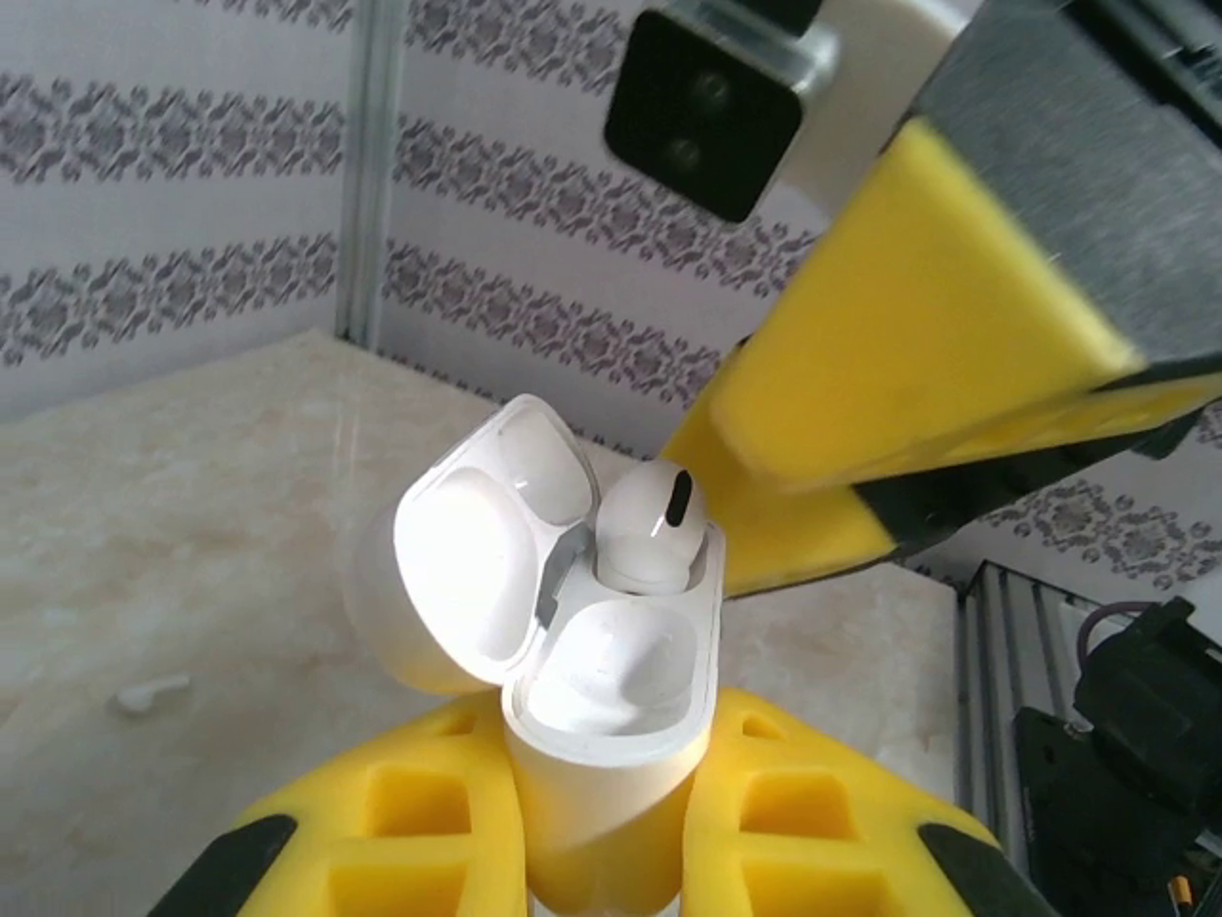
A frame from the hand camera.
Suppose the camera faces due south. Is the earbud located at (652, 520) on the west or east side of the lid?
west

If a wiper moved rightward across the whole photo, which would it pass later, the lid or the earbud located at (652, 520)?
the earbud

